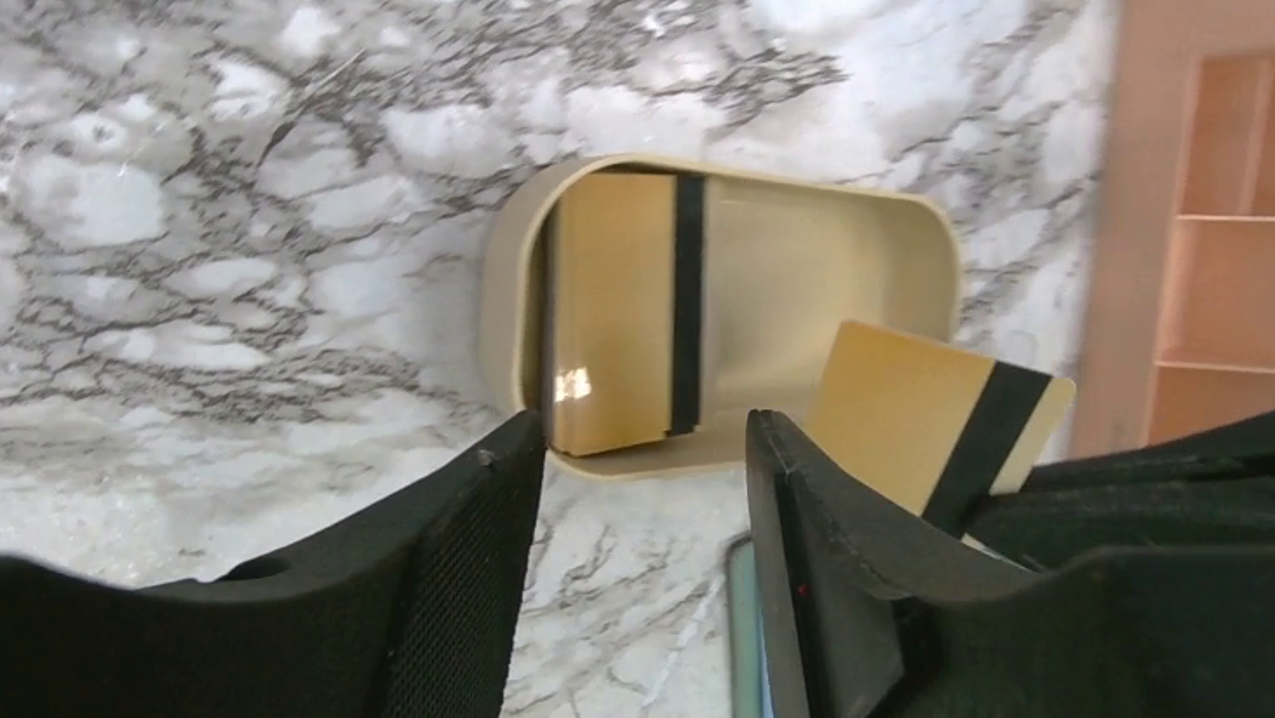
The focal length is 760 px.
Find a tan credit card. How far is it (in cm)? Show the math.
Pixel: (932, 419)
Edges: (819, 387), (1031, 463)
Span in the image = sqrt((1031 - 819)^2 + (463 - 387)^2) = 225 px
Actual span: about 5.3 cm
Distance from the camera = focal length * actual span / span in the image = 760 * 5.3 / 225 = 17.9 cm
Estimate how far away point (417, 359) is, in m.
0.243
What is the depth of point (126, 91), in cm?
19.2
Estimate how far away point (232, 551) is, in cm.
22.4
